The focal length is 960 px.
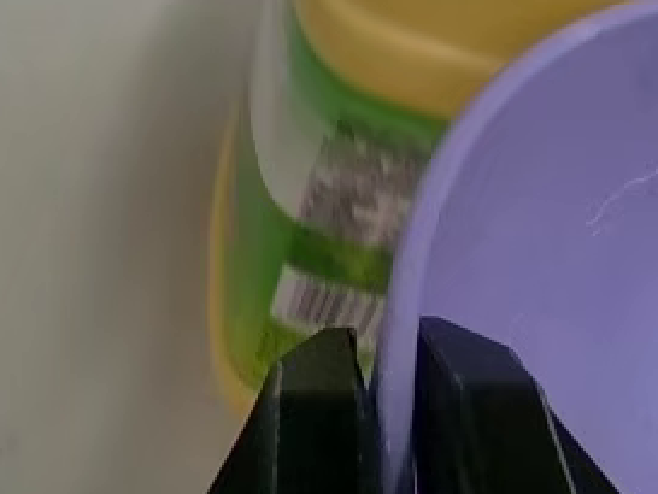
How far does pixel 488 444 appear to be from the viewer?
7.0 cm

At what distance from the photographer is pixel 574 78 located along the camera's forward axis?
4.33 inches

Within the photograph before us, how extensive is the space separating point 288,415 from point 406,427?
0.039ft

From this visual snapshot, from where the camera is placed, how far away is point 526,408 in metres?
0.07

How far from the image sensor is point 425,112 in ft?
0.40

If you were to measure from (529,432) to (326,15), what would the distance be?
0.07 m

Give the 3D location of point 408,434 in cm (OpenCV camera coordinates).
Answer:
(0.7, 1.6, 7.9)

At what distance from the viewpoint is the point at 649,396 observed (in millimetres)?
136

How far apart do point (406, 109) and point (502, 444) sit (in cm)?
6.2

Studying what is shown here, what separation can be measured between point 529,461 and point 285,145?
8.5 centimetres

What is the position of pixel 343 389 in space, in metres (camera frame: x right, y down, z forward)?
(0.001, 0.011, 0.075)

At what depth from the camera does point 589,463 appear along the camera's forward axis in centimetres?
7.2

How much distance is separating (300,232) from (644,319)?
5.4 cm

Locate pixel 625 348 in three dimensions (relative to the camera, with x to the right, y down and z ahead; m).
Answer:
(0.043, 0.015, 0.136)

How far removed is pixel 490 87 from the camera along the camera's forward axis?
100 mm

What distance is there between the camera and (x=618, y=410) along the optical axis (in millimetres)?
134

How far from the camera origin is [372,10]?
0.12 meters
